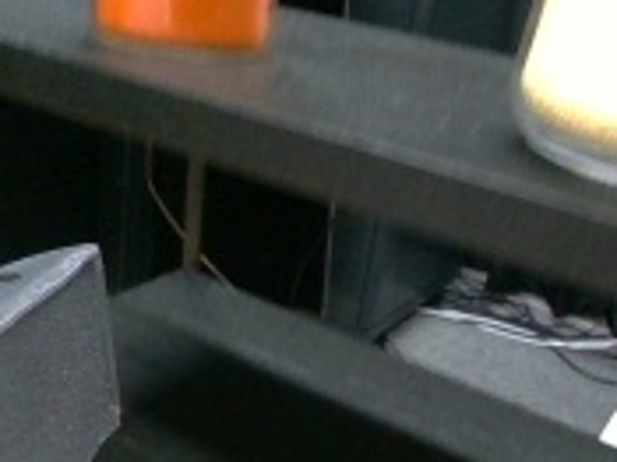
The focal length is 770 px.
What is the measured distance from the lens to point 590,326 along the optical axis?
1.86 meters

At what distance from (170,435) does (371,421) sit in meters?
0.08

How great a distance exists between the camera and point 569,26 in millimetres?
152

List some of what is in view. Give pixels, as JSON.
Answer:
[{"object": "shelf", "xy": [371, 128]}]

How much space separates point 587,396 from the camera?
5.190ft

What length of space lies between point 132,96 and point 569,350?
1.72 meters

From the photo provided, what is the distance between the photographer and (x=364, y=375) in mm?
346

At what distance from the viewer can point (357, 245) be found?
1.56m

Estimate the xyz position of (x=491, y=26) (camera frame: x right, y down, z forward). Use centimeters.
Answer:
(46.8, -52.1, 190.0)

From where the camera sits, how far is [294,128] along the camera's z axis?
162 mm

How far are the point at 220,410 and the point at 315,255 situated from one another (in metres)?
1.33

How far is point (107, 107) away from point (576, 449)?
0.23 m

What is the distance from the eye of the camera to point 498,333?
179.0 cm

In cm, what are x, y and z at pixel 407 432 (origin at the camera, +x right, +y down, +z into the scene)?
(4.1, 8.2, 31.2)

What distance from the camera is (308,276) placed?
64.71 inches
